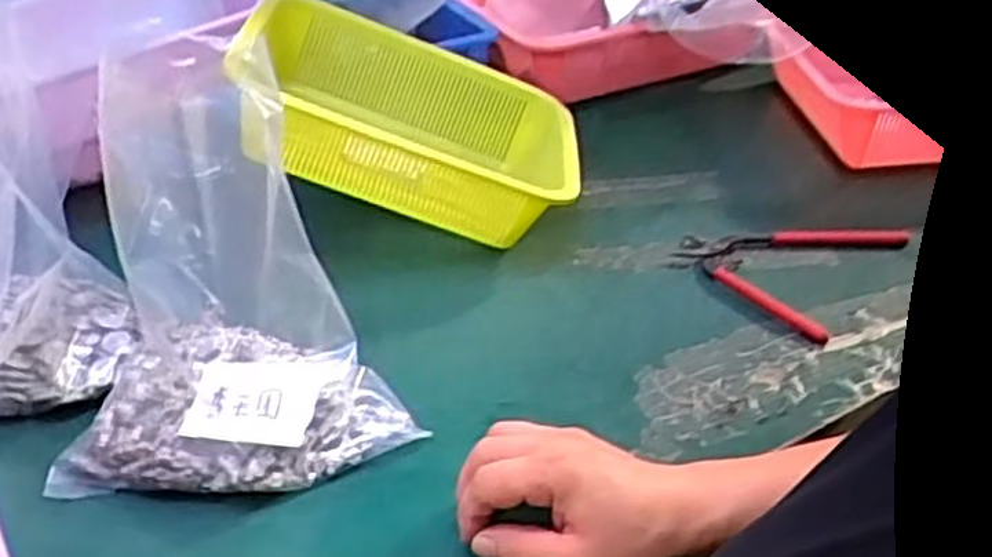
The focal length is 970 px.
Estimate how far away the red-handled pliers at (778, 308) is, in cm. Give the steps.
Edge pixels: (680, 244), (907, 244)
True span across the line of sight: about 17.1 cm
Span in pixels = 907 - 680 = 227 px
Depth = focal length * true span / span in pixels = 970 * 17.1 / 227 = 73.1 cm
